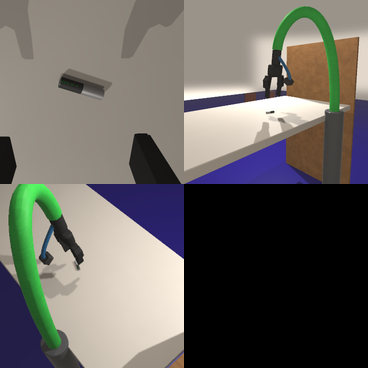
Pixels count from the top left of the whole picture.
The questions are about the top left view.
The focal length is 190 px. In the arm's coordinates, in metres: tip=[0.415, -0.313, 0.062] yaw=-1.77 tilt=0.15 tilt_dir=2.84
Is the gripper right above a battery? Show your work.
Battery: pixel (81, 88)
Where the gripper would land: (72, 76)
Offset right in the picture: about 0.009 m
Offset up in the picture: about -0.007 m
Picture right, in the arm's axes = (cos(yaw), sin(yaw)) = (cos(-1.77), sin(-1.77)) = (-0.198, -0.980)
Picture up, in the arm's axes = (-sin(yaw), cos(yaw)) = (0.980, -0.198)
Move = offset right * picture right + offset up * picture up = 0.009 * (-0.198, -0.980) + (-0.007) * (0.980, -0.198) = (-0.009, -0.007) m
Target = tip + move = (0.415, -0.313) + (-0.009, -0.007) = (0.406, -0.320) m
Length of the move = sqrt((-0.009)^2 + (-0.007)^2) = 0.011 m
Lined up (within 0.02 m)? 0.011 < 0.02, so yes
